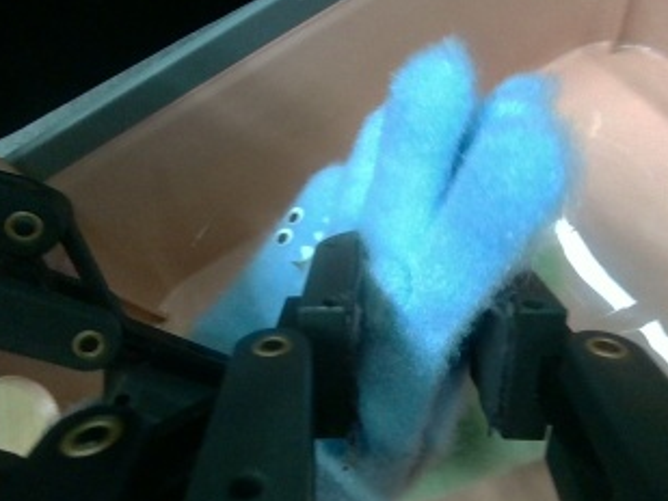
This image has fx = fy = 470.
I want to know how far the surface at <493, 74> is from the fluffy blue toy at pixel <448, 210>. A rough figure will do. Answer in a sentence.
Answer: A string stretched from the surface at <493, 74> to the fluffy blue toy at pixel <448, 210> would measure 14 centimeters.
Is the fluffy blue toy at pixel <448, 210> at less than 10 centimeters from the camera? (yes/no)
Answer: Yes
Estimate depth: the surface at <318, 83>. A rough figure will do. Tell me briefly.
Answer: The surface at <318, 83> sits 16 centimeters from the camera.
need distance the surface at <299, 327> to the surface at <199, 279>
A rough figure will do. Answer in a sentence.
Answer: The actual distance between the surface at <299, 327> and the surface at <199, 279> is close to 15 centimeters.
